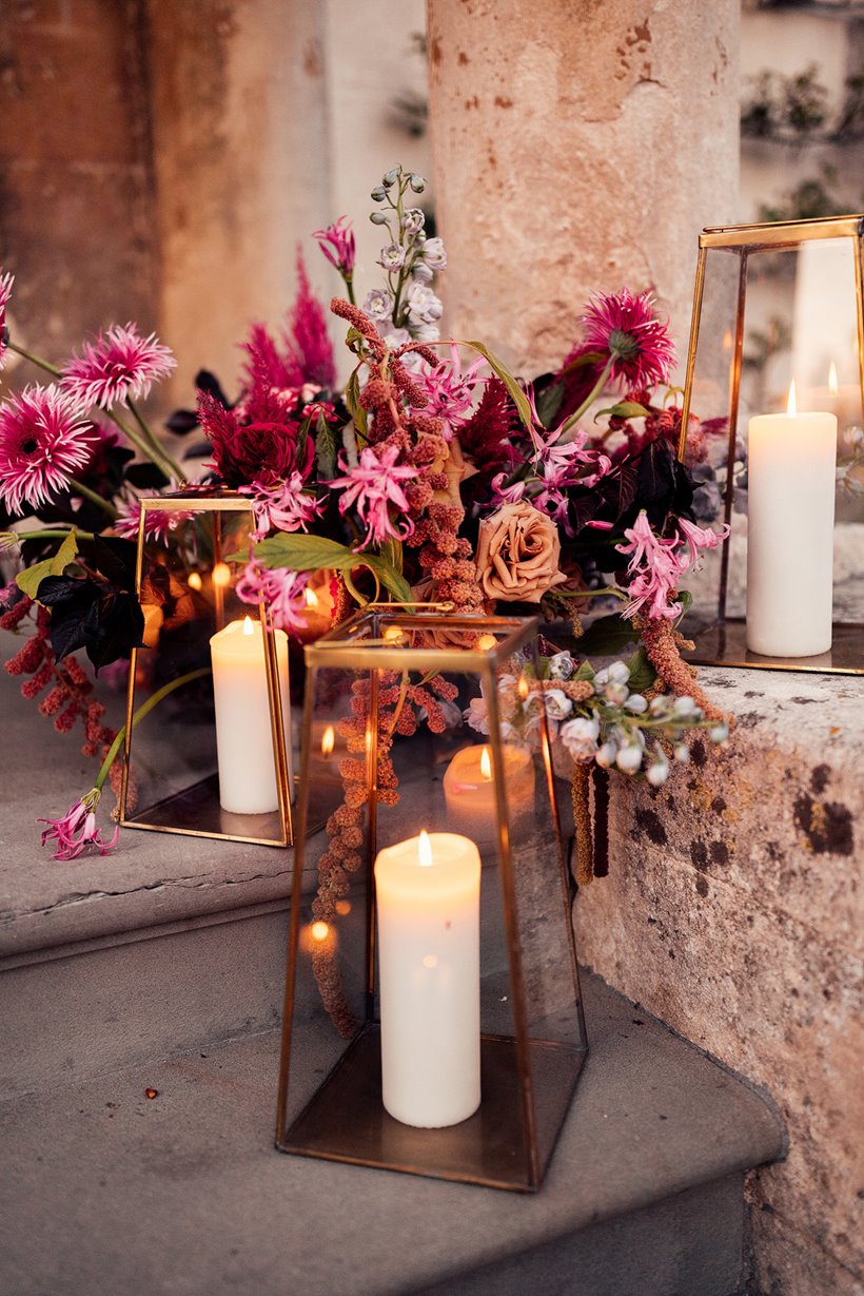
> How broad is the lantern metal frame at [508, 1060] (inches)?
5.8 in
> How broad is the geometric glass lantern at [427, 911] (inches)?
5.7 in
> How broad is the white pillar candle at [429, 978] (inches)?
2.0 in
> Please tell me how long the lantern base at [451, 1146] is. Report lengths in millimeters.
148 mm
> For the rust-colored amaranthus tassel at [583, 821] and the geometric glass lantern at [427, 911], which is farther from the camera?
the rust-colored amaranthus tassel
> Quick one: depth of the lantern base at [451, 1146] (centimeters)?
82.4 cm
